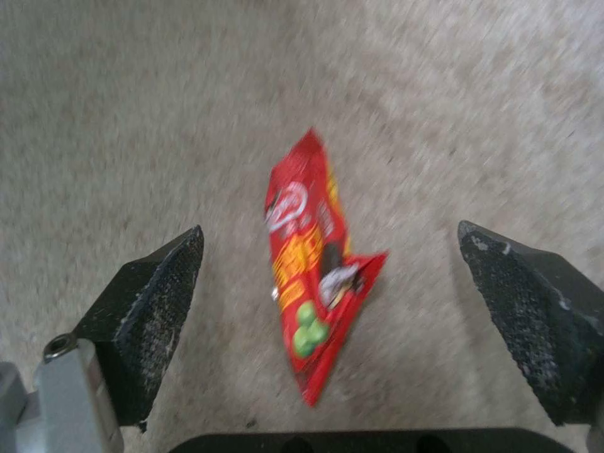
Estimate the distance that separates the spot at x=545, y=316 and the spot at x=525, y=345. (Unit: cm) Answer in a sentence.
A straight line from the spot at x=545, y=316 to the spot at x=525, y=345 would be 1.1 centimeters long.

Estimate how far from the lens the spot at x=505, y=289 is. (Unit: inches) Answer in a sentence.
In this image, the depth of the spot at x=505, y=289 is roughly 3.8 inches.

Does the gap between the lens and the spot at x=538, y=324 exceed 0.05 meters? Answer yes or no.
Yes.

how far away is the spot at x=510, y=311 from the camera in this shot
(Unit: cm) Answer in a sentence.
Relative to the camera, the spot at x=510, y=311 sits at a depth of 9.4 centimeters.

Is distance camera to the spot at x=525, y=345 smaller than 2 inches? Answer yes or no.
No.

